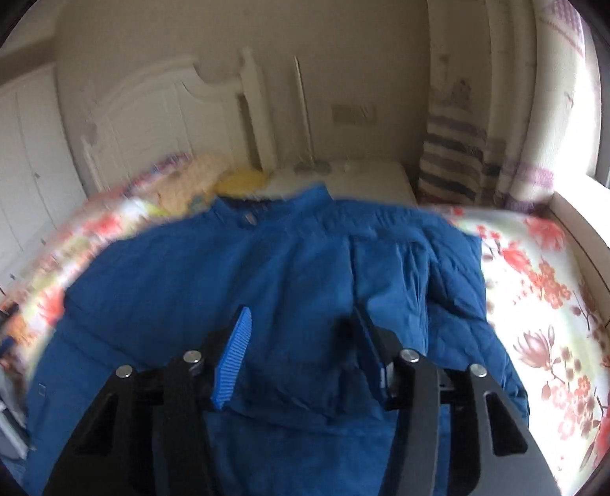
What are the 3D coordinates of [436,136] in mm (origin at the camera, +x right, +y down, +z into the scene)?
(390, -329, 587)

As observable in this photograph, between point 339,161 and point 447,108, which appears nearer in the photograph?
point 447,108

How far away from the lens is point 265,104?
87.2 cm

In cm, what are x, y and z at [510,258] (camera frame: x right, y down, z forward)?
(26.0, 1.3, 22.4)

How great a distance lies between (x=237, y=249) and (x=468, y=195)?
660 mm

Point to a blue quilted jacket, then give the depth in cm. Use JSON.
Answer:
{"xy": [294, 274], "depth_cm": 17.9}

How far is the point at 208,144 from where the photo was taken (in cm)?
102.3

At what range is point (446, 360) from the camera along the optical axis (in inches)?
4.97

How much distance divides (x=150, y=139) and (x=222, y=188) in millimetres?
650

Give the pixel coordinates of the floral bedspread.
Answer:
(538, 266)

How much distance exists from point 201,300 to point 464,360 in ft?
0.65

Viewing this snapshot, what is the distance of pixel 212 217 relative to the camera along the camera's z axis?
35.5cm

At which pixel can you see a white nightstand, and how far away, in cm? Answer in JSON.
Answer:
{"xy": [365, 176], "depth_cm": 82.4}

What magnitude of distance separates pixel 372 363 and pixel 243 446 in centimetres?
10.3

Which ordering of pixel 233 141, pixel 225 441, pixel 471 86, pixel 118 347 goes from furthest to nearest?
pixel 233 141 → pixel 471 86 → pixel 118 347 → pixel 225 441

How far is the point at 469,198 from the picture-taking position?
573 mm

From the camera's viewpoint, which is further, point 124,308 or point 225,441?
point 124,308

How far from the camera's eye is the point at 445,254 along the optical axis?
0.20m

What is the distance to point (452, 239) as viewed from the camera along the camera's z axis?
0.21m

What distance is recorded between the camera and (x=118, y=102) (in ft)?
3.00
